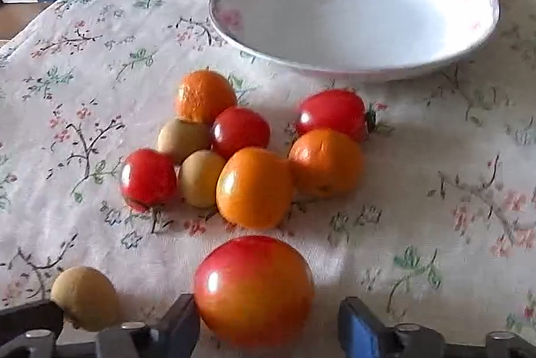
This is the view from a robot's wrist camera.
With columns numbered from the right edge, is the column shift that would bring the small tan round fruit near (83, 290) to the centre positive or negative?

negative

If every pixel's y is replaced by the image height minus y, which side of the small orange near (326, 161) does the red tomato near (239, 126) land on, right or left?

left

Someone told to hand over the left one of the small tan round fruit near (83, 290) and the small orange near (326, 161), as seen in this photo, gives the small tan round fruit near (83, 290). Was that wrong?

no

